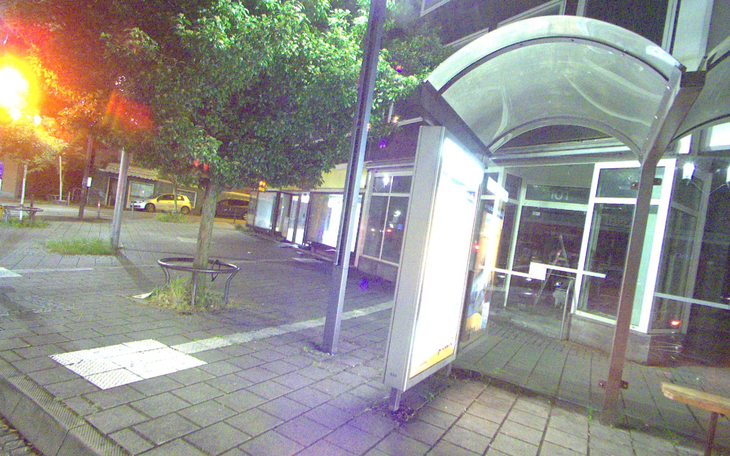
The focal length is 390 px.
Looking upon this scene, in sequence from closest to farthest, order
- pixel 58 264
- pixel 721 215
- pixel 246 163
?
pixel 246 163
pixel 721 215
pixel 58 264

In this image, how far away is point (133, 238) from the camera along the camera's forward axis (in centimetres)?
1325

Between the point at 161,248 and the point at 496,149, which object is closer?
the point at 496,149

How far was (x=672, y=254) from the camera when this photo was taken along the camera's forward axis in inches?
267

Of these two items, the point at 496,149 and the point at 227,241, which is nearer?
the point at 496,149

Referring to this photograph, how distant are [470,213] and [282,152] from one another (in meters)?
3.40

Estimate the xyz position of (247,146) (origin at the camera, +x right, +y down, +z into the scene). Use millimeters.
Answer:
(-1577, -1042, 5287)

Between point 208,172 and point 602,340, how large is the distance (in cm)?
654

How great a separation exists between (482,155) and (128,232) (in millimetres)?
15113

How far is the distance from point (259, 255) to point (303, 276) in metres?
3.69

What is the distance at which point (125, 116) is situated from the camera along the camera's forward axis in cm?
472

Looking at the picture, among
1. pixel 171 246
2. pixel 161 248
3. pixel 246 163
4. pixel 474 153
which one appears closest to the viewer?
pixel 474 153

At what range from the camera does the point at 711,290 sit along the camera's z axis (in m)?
6.33

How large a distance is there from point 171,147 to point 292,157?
1851mm

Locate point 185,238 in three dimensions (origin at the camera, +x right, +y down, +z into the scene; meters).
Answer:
(-6.85, 0.42, 14.95)

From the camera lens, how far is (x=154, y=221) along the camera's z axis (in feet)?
70.0

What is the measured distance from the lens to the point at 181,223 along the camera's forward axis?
22064mm

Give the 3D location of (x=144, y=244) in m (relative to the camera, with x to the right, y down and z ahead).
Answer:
(-6.88, 0.50, 12.20)

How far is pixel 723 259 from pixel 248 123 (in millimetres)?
7582

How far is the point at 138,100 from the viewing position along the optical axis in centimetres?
446

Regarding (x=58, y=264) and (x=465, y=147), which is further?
(x=58, y=264)

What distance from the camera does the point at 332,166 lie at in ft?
21.8

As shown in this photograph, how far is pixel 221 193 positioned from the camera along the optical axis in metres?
6.27
